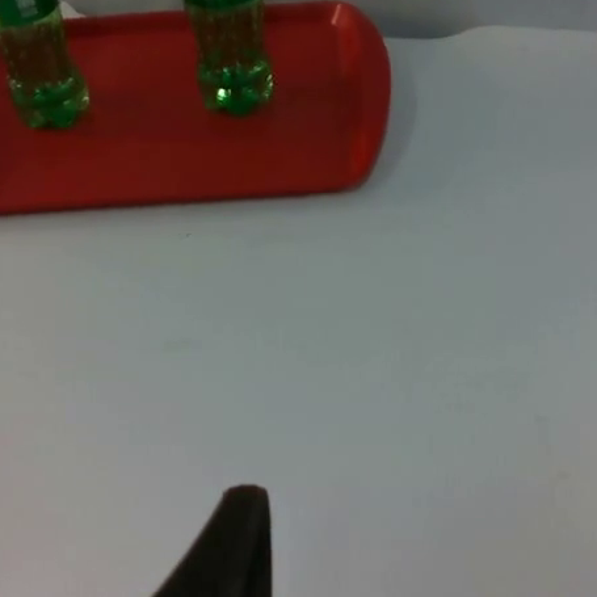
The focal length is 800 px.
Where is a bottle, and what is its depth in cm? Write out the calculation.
Location: (49, 91)
Endpoints: (4, 60), (64, 41)
Span in pixels = √((64 − 4)² + (60 − 41)²) = 63 px
Real span ≈ 4.8 cm
Distance = focal length × real span / span in pixels = 800 × 4.8 / 63 = 61.0 cm
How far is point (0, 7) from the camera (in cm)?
57.8
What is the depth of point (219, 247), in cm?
56.6
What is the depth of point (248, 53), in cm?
63.3
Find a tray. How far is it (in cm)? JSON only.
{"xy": [147, 146], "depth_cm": 64.3}
